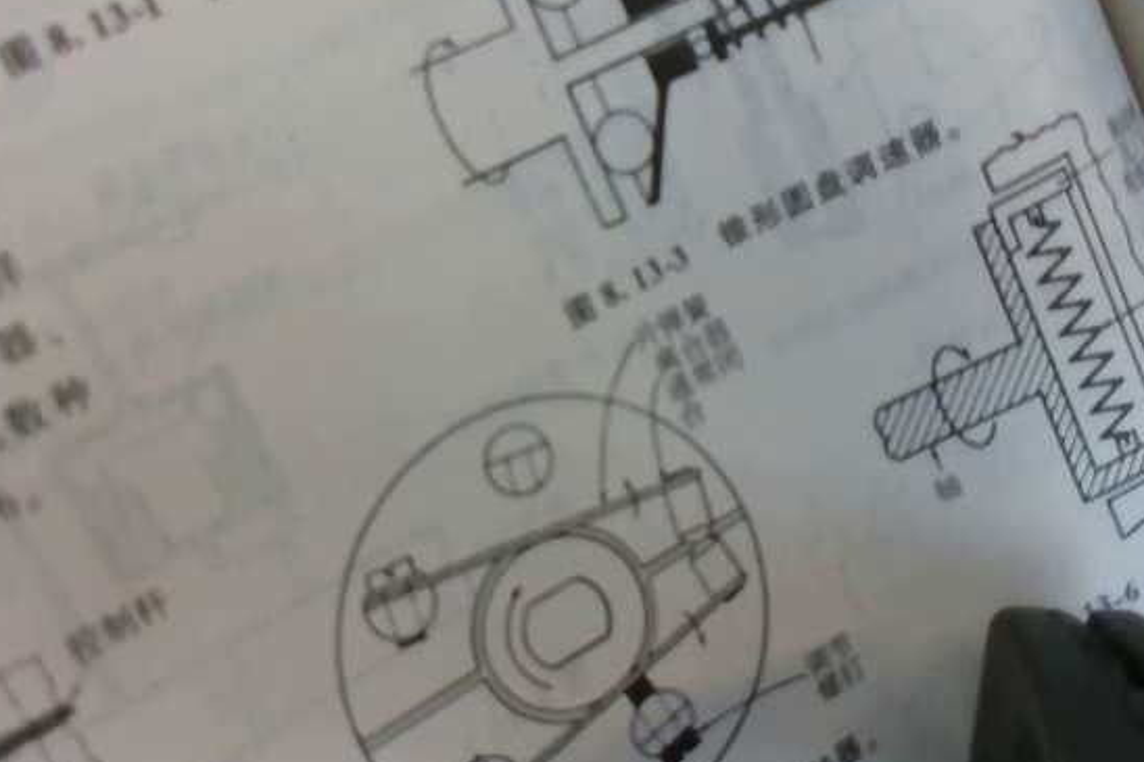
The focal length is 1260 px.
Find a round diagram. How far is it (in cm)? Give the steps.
Pixel: (550, 635)
Edges: (339, 625), (765, 625)
Apparent span = 765 - 339 = 426 px
Real span ~ 3.8 cm
Distance from the camera = focal length * real span / apparent span = 1260 * 3.8 / 426 = 11.2 cm
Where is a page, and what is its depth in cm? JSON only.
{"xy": [527, 339], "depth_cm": 10.9}
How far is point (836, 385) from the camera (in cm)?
11.7
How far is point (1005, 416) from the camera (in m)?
0.12
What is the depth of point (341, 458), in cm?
10.4
